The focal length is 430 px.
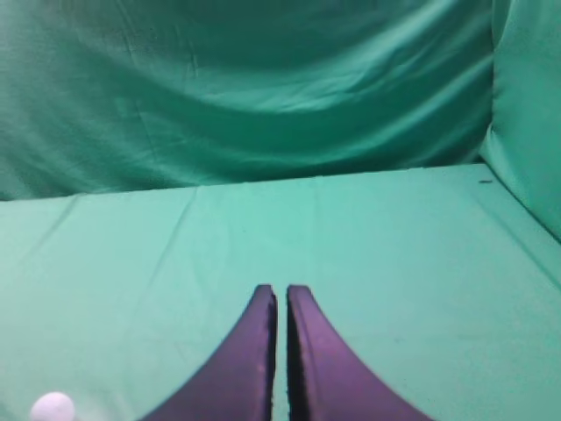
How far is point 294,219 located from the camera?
681mm

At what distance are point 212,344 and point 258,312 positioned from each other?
1.409 ft

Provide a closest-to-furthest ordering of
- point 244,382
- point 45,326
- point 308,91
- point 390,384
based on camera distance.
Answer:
point 244,382
point 390,384
point 45,326
point 308,91

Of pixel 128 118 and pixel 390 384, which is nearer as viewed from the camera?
pixel 390 384

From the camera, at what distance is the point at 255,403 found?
0.064 m

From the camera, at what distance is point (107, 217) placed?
0.778 meters

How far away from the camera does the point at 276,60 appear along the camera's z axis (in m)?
0.691

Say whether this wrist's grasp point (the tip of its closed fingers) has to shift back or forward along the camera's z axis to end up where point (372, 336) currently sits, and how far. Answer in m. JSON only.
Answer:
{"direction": "forward", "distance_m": 0.347}

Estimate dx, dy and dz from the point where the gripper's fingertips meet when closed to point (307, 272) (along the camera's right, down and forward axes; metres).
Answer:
(0.034, 0.078, 0.453)

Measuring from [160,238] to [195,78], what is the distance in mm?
270

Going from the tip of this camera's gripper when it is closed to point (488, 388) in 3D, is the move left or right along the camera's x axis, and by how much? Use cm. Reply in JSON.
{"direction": "right", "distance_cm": 19.1}

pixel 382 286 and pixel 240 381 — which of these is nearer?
pixel 240 381

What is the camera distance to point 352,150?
0.772 metres

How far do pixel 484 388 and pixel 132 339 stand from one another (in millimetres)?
384

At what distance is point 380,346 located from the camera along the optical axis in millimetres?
457

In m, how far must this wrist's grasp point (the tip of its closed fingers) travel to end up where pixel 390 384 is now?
0.353

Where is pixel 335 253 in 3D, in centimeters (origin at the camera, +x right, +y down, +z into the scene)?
(7.3, 8.1, 59.7)

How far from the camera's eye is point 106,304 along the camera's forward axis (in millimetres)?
578

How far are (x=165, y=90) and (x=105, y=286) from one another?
1.100ft

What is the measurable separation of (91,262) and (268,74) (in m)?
0.407

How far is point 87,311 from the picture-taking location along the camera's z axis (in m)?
0.570

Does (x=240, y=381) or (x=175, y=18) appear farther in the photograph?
(x=175, y=18)

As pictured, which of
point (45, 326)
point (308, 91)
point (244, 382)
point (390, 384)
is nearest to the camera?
point (244, 382)

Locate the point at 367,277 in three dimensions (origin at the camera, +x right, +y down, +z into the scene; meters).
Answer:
(0.108, 0.105, 0.547)

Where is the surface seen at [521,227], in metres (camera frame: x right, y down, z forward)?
(0.319, 0.044, 0.581)

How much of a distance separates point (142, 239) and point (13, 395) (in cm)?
28.3

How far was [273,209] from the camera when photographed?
71.7cm
